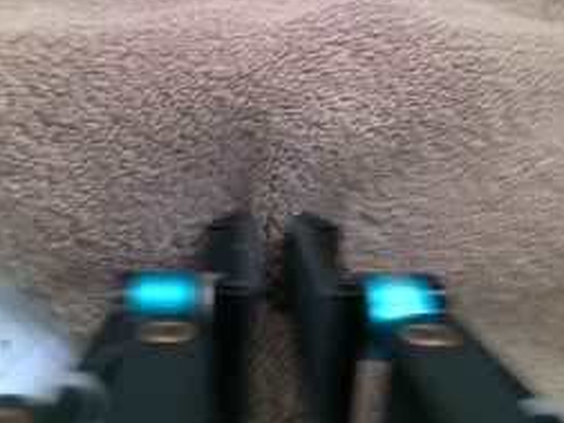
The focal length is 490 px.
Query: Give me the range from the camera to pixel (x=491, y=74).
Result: 5.7 in
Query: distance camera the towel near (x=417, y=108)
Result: 5.1 in
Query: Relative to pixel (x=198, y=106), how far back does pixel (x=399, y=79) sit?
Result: 1.0 in
